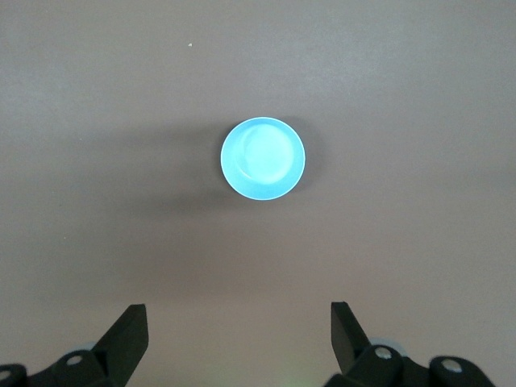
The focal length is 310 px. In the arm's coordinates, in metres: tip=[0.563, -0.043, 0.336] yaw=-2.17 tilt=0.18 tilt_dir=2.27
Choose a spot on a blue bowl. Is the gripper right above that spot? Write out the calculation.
Blue bowl: at (264, 158)
Spot straight below the gripper: (261, 169)
Error right in the picture: about 0.004 m
Error up in the picture: about 0.017 m
Picture right, in the arm's axes = (cos(yaw), sin(yaw)) = (cos(-2.17), sin(-2.17)) = (-0.564, -0.826)
Picture up, in the arm's axes = (-sin(yaw), cos(yaw)) = (0.826, -0.564)
Move = error right * picture right + error up * picture up = 0.004 * (-0.564, -0.826) + 0.017 * (0.826, -0.564) = (0.012, -0.013) m
New position = tip + move = (0.563, -0.043) + (0.012, -0.013) = (0.575, -0.056) m
Distance to move = sqrt(0.012^2 + (-0.013)^2) = 0.018 m
Lined up (within 0.02 m)? 0.018 < 0.02, so yes
